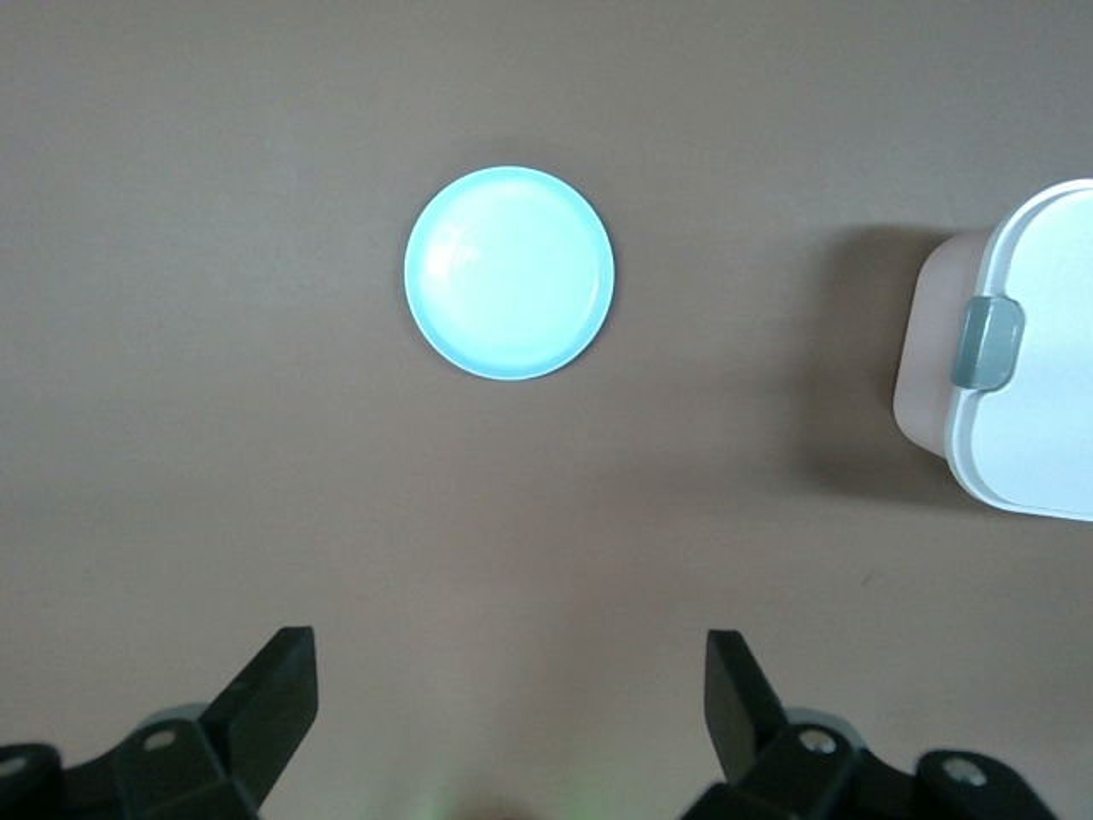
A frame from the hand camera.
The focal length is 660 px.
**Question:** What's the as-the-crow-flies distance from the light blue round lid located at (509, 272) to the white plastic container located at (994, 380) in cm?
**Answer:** 38.8 centimeters.

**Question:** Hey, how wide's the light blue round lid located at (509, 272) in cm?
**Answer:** 18.5 centimeters.

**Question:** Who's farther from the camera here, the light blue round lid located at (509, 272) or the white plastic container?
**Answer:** The light blue round lid.

